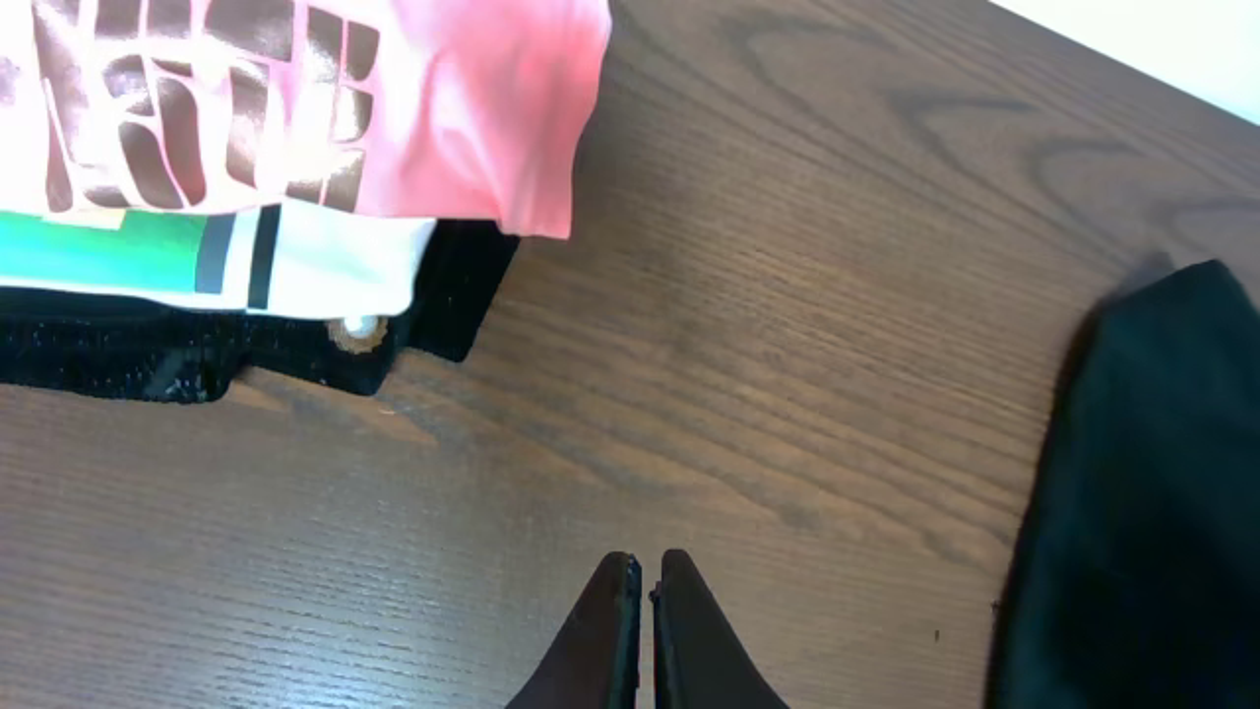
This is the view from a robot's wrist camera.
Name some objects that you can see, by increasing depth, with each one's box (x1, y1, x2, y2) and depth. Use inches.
pink shirt: [0, 0, 610, 238], 7.6 in
black folded garment: [0, 223, 520, 404], 8.0 in
black folded garment: [988, 262, 1260, 709], 13.9 in

